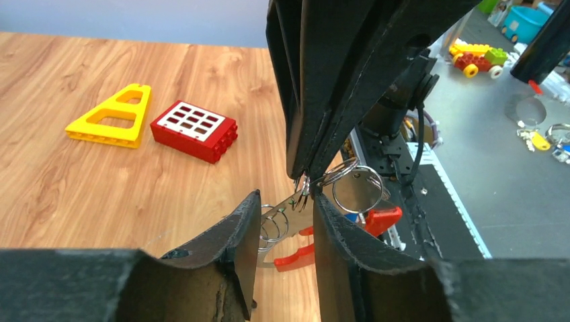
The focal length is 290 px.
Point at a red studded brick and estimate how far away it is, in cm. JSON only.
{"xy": [195, 131], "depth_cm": 38.5}
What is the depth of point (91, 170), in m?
0.363
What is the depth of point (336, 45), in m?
0.091
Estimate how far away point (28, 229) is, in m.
0.304
